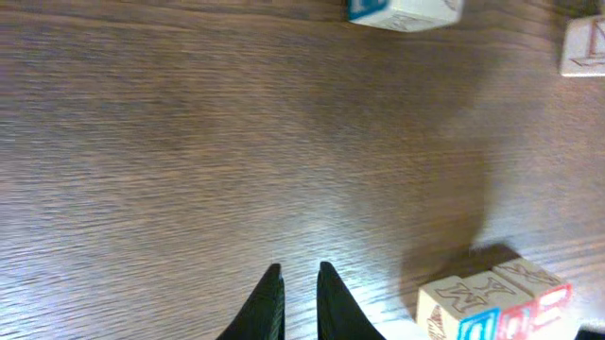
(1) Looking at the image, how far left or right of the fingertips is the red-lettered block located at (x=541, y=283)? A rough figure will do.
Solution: Right: 147mm
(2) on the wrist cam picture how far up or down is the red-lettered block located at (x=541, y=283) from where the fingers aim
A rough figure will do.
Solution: Down: 72mm
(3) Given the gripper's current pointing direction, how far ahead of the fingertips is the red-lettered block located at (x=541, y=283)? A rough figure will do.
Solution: Around 67mm
